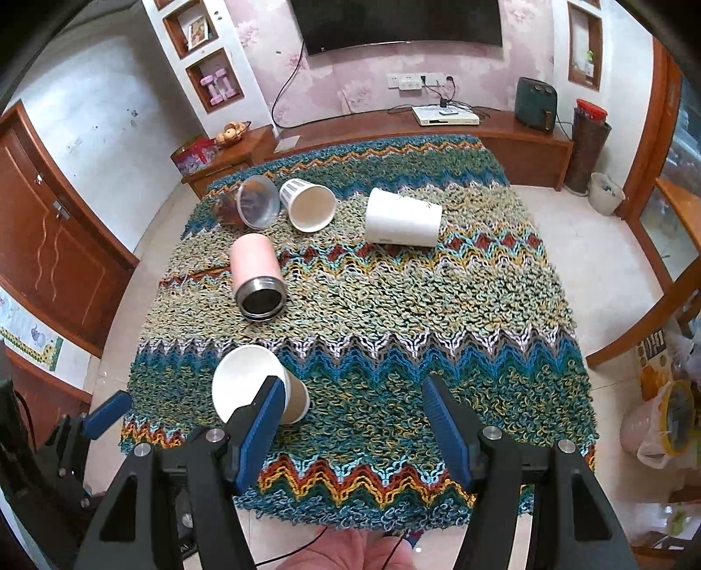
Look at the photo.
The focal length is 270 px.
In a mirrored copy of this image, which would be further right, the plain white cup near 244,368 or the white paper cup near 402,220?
the plain white cup
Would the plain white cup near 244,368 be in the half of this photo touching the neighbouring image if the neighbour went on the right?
no
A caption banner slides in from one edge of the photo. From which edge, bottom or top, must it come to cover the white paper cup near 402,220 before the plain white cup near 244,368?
top
